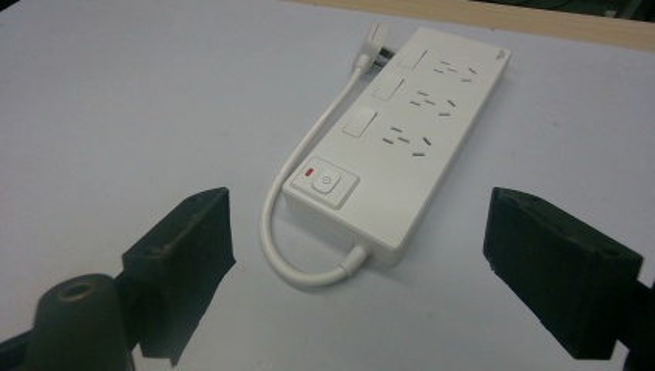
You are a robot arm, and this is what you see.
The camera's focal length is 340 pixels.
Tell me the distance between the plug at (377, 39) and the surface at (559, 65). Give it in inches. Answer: around 6.6 inches
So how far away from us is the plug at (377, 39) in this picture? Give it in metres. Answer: around 0.293 metres
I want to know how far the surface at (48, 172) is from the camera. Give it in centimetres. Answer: around 27.8 centimetres
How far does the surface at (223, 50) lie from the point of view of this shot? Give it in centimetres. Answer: around 36.0 centimetres
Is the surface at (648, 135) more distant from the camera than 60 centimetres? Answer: no
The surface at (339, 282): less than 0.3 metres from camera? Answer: yes
